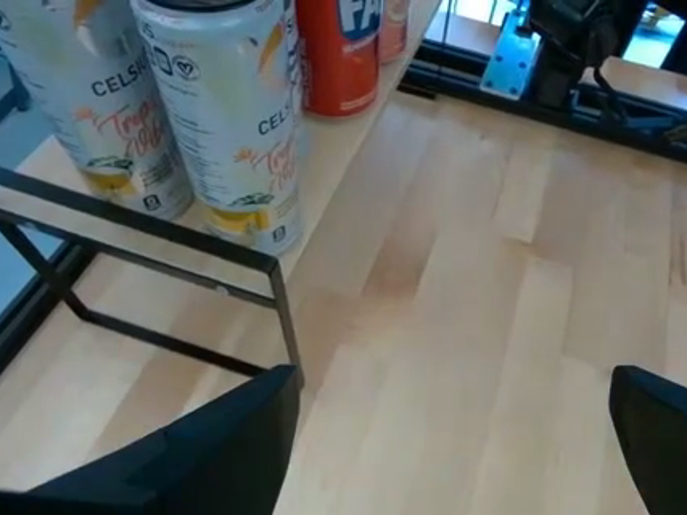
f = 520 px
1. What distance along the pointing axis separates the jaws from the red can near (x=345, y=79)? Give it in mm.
280
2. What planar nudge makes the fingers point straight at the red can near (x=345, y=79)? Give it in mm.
52 to the left and 72 up
